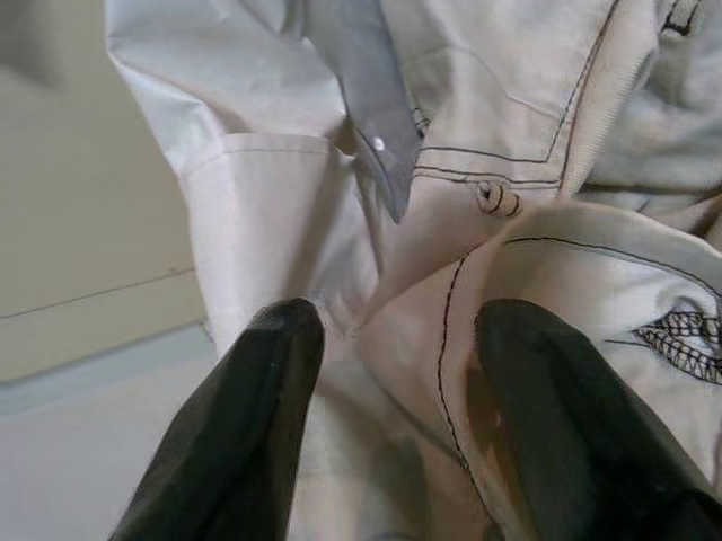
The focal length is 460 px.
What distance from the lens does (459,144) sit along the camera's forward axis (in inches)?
5.08

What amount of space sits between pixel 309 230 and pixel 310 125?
4.8cm

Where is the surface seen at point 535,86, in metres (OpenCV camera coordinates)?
(0.047, -0.051, 0.125)

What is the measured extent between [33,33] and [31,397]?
0.239 metres

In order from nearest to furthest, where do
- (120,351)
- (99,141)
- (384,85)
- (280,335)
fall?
(280,335) → (384,85) → (99,141) → (120,351)

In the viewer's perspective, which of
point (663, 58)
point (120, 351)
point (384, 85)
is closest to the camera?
point (663, 58)

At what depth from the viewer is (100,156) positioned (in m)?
0.262

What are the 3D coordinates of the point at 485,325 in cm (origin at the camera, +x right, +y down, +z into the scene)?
(2.6, 1.2, 9.7)

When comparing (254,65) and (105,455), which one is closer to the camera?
(254,65)

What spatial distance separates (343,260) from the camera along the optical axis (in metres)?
0.205

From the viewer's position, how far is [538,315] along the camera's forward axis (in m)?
0.091

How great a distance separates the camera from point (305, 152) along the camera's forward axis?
0.192m

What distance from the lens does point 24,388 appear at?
0.318 meters

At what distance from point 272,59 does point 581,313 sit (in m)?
0.162

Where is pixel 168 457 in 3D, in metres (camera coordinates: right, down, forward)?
(-0.026, 0.025, 0.060)

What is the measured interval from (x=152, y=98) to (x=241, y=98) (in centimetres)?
3.4

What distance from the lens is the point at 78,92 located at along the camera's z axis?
0.233 meters

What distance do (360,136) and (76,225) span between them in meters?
0.194

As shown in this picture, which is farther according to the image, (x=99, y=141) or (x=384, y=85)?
(x=99, y=141)

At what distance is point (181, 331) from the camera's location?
1.226 feet

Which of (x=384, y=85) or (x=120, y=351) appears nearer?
(x=384, y=85)

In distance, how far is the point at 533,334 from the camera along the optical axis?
81mm

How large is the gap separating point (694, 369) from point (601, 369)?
0.218 ft
